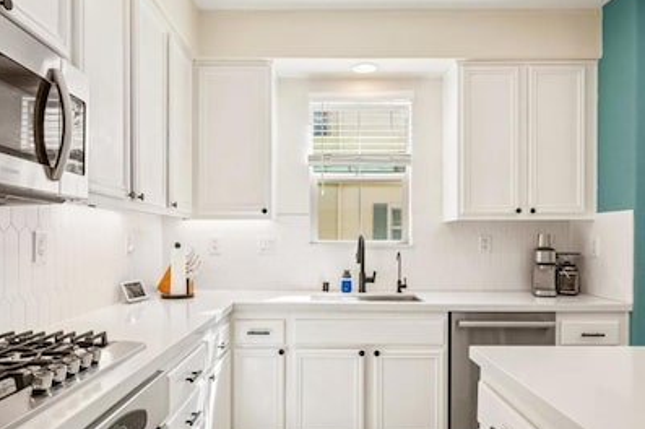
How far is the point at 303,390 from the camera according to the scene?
284 cm

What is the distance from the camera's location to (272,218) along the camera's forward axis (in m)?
3.23

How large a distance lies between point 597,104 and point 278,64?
2013 mm

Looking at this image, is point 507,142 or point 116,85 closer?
point 116,85

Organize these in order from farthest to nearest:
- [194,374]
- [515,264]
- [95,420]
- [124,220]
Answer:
[515,264]
[124,220]
[194,374]
[95,420]

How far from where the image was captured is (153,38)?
2473 millimetres

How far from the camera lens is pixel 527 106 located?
3.20m

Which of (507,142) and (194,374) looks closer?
(194,374)

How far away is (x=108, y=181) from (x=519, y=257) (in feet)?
8.71

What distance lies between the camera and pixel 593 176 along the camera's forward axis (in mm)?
3174

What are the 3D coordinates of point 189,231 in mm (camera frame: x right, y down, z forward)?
(-904, 122, 3428)

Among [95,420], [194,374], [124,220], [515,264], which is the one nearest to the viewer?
[95,420]

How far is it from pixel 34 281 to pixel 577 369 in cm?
184

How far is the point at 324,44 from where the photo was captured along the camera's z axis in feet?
10.5

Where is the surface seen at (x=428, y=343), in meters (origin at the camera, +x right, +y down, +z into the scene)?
(0.60, 0.74, 2.83)

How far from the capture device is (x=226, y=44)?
324cm

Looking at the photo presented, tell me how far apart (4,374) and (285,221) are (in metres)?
2.47

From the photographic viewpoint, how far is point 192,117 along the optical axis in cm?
319

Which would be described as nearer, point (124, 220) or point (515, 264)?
point (124, 220)

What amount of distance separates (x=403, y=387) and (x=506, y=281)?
3.67ft

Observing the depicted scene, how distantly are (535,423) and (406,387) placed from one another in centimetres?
176

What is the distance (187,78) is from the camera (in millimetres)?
3097

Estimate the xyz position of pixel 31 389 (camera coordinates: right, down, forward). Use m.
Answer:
(-0.61, 0.37, 1.03)
